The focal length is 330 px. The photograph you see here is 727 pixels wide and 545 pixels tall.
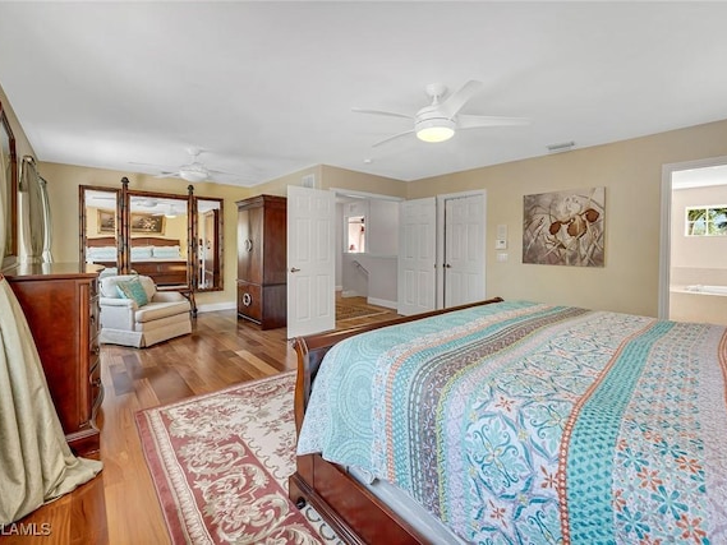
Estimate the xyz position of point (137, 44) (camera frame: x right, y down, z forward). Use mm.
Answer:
(-1428, -1448, 2148)

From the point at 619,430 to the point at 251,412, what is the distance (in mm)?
2394

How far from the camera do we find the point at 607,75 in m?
2.41

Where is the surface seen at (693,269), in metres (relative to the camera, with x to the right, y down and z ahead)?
(6.20, -0.05, 6.10)

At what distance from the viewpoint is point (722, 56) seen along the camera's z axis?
7.08ft

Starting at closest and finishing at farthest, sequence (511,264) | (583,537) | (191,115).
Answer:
(583,537) < (191,115) < (511,264)

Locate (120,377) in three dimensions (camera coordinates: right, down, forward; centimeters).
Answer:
(-232, 100, 325)

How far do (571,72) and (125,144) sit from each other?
4.81m

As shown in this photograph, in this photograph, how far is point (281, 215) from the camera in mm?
5329

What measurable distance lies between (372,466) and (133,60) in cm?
292

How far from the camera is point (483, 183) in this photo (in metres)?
4.96

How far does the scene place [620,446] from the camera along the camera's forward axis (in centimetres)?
76

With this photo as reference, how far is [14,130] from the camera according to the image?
3224mm

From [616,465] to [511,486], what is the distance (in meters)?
0.25

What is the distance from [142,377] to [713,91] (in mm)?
5546

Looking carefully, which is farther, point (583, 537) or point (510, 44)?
point (510, 44)

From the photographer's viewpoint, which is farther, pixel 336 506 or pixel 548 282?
pixel 548 282

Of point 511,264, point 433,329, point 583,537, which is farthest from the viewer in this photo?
point 511,264

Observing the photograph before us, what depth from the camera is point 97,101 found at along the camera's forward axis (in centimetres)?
299

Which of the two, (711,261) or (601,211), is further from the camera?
(711,261)

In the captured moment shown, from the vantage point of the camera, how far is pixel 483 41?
2049 mm

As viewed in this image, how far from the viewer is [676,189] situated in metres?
6.23

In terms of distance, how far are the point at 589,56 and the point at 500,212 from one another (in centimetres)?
271
